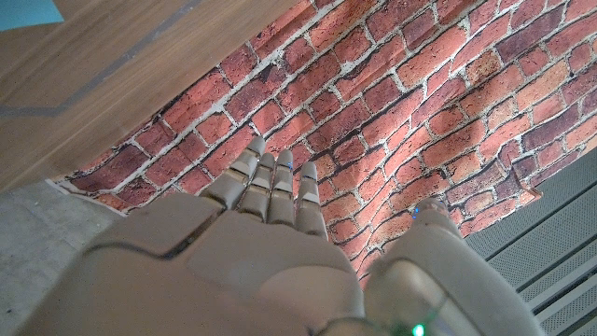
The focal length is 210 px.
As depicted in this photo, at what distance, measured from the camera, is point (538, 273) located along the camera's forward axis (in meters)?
1.050

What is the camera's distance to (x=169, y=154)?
0.567 meters

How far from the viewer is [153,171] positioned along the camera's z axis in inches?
22.30

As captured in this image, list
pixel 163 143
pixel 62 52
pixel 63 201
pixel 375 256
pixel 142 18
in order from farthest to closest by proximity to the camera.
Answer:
pixel 375 256 → pixel 163 143 → pixel 63 201 → pixel 142 18 → pixel 62 52

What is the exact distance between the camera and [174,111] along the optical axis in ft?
1.741

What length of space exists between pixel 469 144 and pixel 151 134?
89.0 centimetres

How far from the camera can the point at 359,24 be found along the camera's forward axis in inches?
20.42

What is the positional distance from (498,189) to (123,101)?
0.963 meters

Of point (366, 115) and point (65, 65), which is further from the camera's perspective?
point (366, 115)

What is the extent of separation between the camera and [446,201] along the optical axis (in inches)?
26.00

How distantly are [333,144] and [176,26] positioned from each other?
42.8 cm

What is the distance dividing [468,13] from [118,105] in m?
0.773

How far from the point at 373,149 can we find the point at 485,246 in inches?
47.48

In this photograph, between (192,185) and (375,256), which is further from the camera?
(375,256)

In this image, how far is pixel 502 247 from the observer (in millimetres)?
1227

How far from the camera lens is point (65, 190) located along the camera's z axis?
444mm

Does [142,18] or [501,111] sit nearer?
[142,18]

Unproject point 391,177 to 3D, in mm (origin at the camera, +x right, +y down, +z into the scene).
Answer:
(286, 7, 665)

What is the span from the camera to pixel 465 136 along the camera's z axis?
608 mm

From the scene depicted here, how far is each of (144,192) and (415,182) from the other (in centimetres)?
81.0

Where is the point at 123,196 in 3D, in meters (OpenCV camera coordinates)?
(-0.472, 0.051, 0.548)

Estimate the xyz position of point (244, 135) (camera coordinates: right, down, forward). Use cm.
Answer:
(-16.1, -10.3, 58.2)

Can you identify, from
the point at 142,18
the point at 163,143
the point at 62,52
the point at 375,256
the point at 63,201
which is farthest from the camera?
the point at 375,256
